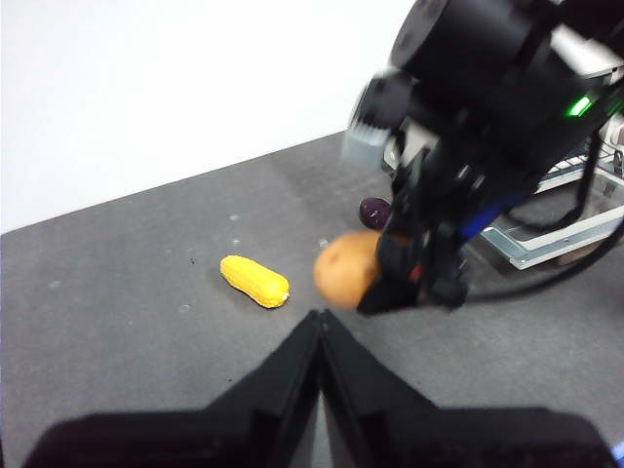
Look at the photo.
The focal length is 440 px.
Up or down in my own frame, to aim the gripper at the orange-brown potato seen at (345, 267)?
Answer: down
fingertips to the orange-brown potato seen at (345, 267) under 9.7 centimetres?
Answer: no
